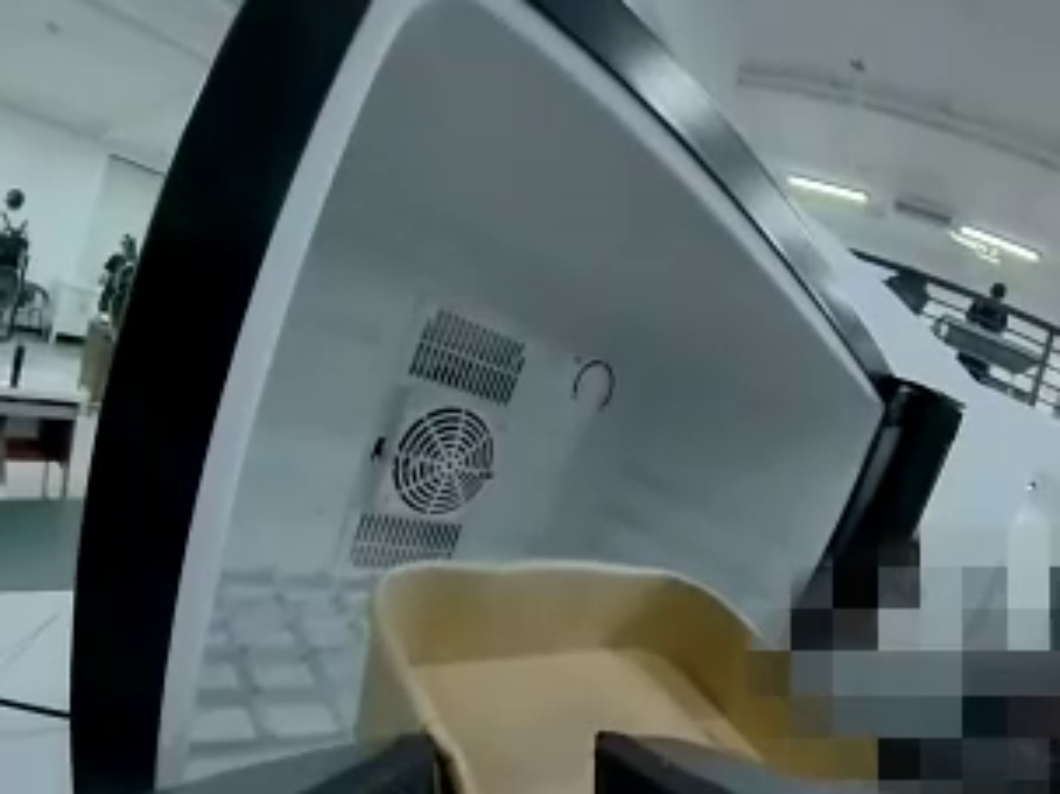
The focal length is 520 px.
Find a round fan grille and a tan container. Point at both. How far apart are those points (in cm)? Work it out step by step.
Round fan grille: pixel (442, 459), depth ≈ 36.4 cm
Tan container: pixel (519, 659), depth ≈ 16.3 cm
Offset in the image plane ≈ 8.6 cm
Depth offset = 36.4 − 16.3 = 20.1 cm
Distance = √(offset in the image plane² + depth offset²) = √(8.6² + 20.1²) = 21.9 cm
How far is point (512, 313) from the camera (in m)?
0.367
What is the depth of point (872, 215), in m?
4.814
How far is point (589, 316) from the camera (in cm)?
39.1
